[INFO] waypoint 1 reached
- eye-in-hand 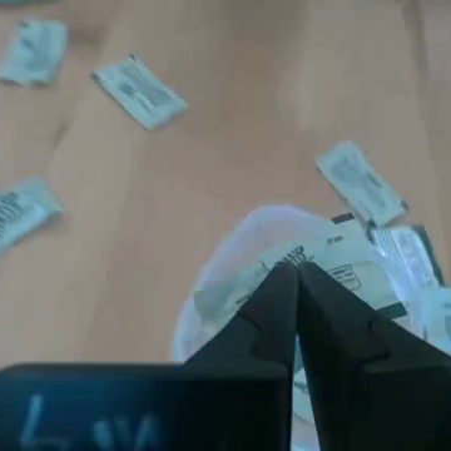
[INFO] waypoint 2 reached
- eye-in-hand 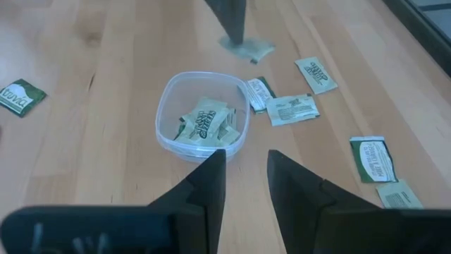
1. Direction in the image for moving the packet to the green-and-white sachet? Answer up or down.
down
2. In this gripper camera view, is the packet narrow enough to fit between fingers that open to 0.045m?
yes
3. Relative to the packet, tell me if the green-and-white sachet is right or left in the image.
right
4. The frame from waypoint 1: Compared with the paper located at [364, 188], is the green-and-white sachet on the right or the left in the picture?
left
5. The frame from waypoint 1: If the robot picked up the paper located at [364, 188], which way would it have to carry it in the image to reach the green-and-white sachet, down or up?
up
